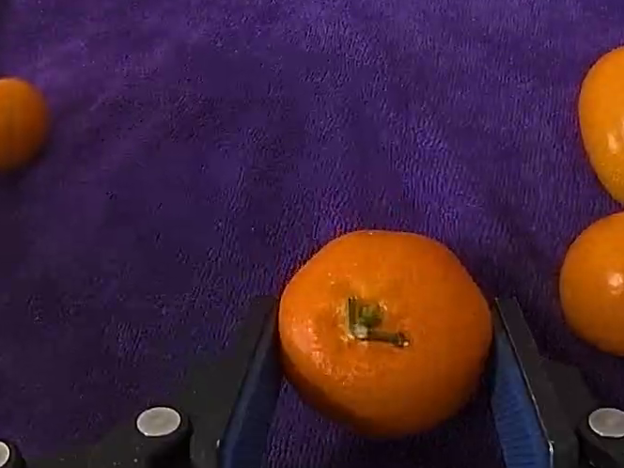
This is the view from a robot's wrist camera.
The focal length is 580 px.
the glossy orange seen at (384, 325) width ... 0.038 m
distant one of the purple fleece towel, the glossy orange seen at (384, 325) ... the purple fleece towel
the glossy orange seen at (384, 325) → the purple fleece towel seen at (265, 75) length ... 0.111 m
